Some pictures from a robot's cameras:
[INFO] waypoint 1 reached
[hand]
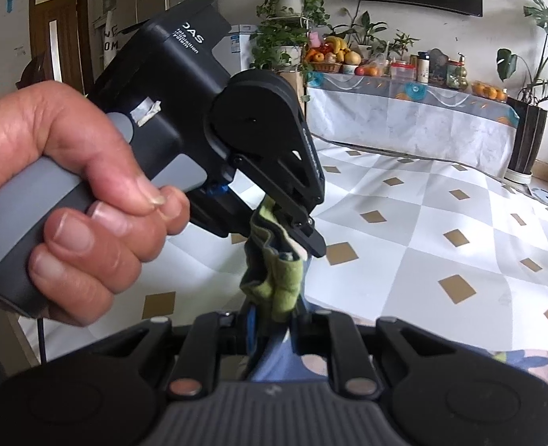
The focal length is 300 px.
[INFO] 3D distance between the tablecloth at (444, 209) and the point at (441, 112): 109.0 centimeters
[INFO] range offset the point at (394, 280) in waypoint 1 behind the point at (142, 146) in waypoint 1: 22.5 centimeters
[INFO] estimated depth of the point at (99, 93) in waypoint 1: 11.1 centimeters
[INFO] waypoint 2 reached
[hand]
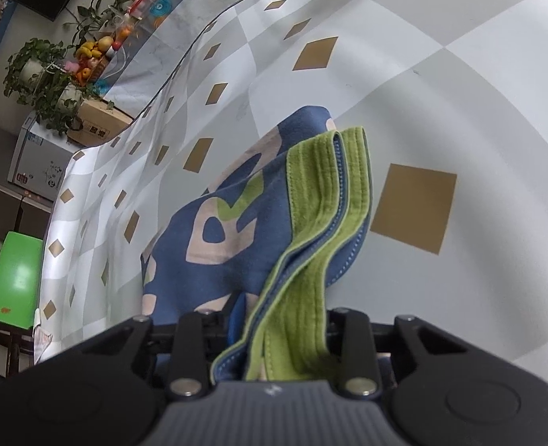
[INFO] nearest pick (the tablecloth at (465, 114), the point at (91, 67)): the tablecloth at (465, 114)
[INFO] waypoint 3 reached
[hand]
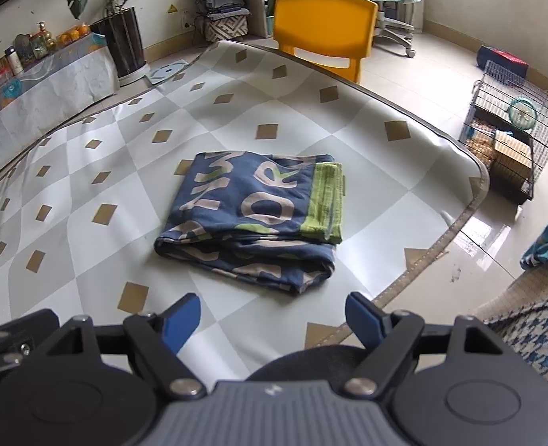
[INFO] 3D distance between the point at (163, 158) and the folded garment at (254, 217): 28.2 centimeters
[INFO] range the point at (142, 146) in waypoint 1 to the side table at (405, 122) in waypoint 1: 162.3 centimeters
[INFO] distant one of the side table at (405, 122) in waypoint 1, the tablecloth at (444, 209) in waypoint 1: the side table
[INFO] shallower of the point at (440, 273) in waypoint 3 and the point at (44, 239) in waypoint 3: the point at (44, 239) in waypoint 3
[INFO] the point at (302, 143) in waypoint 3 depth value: 53.3 centimeters
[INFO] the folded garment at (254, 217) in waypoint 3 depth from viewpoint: 39.9 centimeters
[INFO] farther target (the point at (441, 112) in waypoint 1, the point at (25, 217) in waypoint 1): the point at (441, 112) in waypoint 1
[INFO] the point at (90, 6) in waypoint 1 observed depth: 227.5 centimeters
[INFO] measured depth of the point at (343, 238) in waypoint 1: 42.9 centimeters
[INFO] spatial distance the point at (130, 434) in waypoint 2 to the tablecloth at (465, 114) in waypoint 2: 19.6 centimeters
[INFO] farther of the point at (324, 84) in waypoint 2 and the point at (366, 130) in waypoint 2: the point at (324, 84) in waypoint 2
